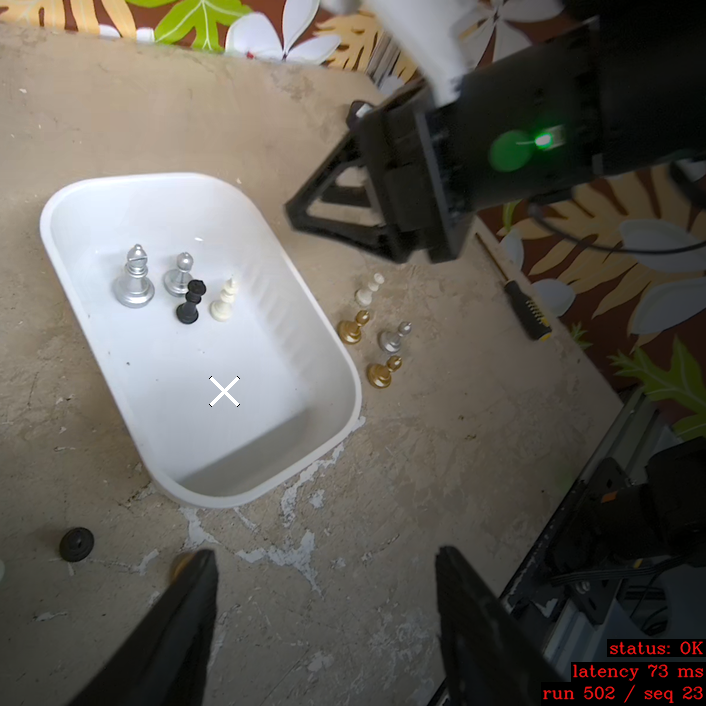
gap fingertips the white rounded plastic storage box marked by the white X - 246 millimeters.
